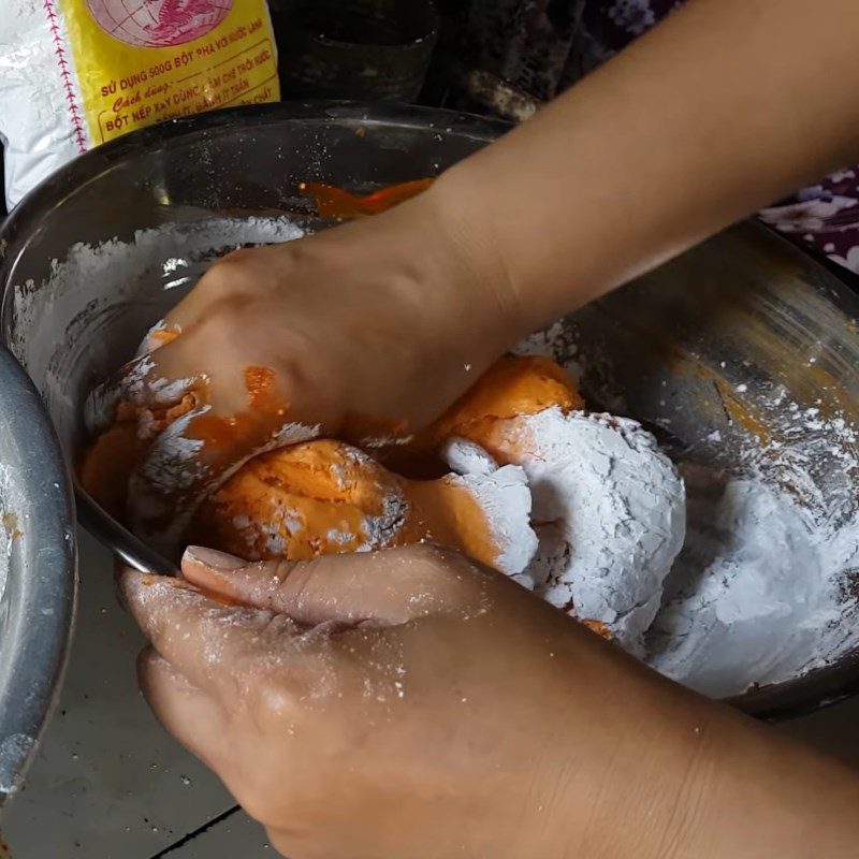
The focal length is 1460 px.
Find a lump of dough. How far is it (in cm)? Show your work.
Pixel: (363, 508)
Opposite edges: (205, 501), (527, 518)
Apparent span = sqrt((527 - 205)^2 + (518 - 501)^2) = 322 px
Physical span ≈ 12.0 cm
Depth = focal length * physical span / apparent span = 1460 * 12.0 / 322 = 54.4 cm
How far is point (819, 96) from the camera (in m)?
0.605
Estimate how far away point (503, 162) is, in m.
0.606
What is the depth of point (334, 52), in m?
0.740
